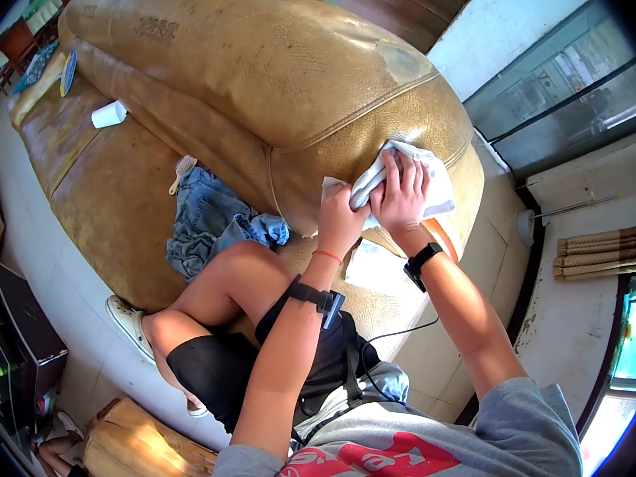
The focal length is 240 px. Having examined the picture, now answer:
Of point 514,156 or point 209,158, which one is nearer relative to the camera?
point 209,158

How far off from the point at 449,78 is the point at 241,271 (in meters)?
1.58

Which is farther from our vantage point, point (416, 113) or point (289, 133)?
point (289, 133)

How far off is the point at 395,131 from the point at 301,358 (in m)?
0.40

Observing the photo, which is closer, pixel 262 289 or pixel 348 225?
pixel 348 225

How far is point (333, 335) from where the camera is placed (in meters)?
0.47

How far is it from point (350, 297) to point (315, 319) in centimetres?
27.7

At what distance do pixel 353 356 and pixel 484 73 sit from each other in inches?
62.49

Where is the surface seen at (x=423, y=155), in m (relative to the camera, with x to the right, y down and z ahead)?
(0.185, -0.143, 0.379)

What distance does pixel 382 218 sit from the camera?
424 mm

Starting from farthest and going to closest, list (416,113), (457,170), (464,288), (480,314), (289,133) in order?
(457,170)
(289,133)
(416,113)
(464,288)
(480,314)

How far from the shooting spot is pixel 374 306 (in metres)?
0.63

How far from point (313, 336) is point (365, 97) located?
15.84 inches

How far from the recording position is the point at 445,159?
1.369 ft

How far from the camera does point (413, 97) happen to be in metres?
0.37

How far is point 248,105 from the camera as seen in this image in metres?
0.43

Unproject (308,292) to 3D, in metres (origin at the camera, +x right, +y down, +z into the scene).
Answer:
(-0.013, 0.080, 0.356)

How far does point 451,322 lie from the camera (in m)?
0.33

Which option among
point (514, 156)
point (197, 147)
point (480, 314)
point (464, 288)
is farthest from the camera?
point (514, 156)

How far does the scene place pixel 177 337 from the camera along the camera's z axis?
432 mm

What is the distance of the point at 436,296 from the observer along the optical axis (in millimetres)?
363

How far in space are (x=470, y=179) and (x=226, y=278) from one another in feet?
2.08

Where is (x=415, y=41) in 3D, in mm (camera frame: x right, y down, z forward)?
(922, -1791, 1550)
